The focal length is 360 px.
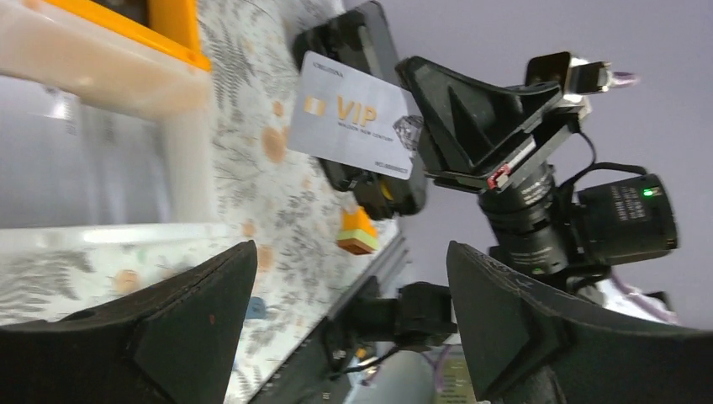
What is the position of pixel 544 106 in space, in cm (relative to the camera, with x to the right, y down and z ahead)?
(13.0, -6.9, 25.0)

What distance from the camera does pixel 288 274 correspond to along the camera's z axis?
43.6 centimetres

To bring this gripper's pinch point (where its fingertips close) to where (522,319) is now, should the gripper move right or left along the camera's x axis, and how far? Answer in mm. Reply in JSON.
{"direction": "right", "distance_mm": 41}

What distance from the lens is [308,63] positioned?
195mm

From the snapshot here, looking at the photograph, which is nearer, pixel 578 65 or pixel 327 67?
pixel 327 67

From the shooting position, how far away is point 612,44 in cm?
60.5

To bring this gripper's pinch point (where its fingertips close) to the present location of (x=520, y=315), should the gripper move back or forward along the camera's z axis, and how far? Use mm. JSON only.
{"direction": "back", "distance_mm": 64}

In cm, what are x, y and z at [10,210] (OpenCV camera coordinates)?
(-20.3, 0.3, 20.9)

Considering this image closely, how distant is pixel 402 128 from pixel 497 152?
0.214 ft

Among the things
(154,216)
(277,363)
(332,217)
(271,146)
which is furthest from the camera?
(332,217)

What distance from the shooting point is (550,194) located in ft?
0.88

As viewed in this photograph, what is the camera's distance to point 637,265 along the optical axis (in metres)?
0.68

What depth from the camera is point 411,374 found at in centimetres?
74.2

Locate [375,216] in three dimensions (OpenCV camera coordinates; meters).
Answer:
(0.030, 0.019, 0.647)

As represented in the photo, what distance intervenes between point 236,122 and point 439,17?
0.49m

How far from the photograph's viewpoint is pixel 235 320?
12.3 cm

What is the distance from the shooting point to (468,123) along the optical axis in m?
0.24

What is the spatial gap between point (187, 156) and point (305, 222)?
20.3 cm

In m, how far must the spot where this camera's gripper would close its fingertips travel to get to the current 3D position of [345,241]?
0.41

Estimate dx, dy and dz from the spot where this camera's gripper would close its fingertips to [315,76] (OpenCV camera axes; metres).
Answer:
(-0.021, -0.090, 0.048)

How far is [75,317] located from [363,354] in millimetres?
525

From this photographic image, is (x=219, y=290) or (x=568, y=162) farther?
(x=568, y=162)

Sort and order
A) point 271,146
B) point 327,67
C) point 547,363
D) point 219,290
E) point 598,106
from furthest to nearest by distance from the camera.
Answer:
point 598,106 → point 271,146 → point 327,67 → point 219,290 → point 547,363

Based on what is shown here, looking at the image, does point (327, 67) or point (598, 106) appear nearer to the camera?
point (327, 67)

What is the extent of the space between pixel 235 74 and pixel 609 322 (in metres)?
0.42

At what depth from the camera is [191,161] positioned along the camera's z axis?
1.011ft
